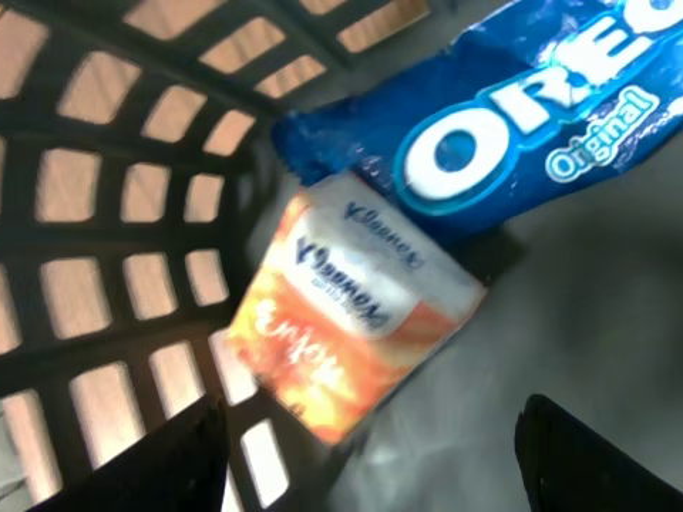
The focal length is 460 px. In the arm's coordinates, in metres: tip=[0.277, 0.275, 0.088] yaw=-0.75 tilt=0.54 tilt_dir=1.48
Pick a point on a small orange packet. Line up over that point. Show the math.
Small orange packet: at (359, 297)
Where the gripper would land: (403, 381)
Gap right in the image ≈ -0.008 m
Gap up in the image ≈ 0.022 m
Image right, in the arm's axes = (cos(yaw), sin(yaw)) = (cos(-0.75), sin(-0.75)) = (0.732, -0.682)
Image up, in the arm's axes = (-sin(yaw), cos(yaw)) = (0.682, 0.732)
Move = gap right × image right + gap up × image up = -0.008 × (0.732, -0.682) + 0.022 × (0.682, 0.732) = (0.009, 0.022) m
New position = tip + move = (0.277, 0.275) + (0.009, 0.022) = (0.286, 0.297) m
Distance to move = √(0.009² + 0.022²) = 0.024 m
Lined up before moving (within 0.02 m)? 0.024 ≥ 0.02, so no
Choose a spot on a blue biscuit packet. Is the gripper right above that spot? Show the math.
Blue biscuit packet: at (564, 86)
Where the gripper would land: (403, 381)
Gap right in the image ≈ 0.038 m
Gap up in the image ≈ 0.079 m
Image right, in the arm's axes = (cos(yaw), sin(yaw)) = (cos(-0.75), sin(-0.75)) = (0.732, -0.682)
Image up, in the arm's axes = (-sin(yaw), cos(yaw)) = (0.682, 0.732)
Move = gap right × image right + gap up × image up = 0.038 × (0.732, -0.682) + 0.079 × (0.682, 0.732) = (0.082, 0.032) m
New position = tip + move = (0.277, 0.275) + (0.082, 0.032) = (0.359, 0.307) m
Distance to move = √(0.082² + 0.032²) = 0.088 m
Lined up (within 0.02 m)? 0.088 ≥ 0.02, so no
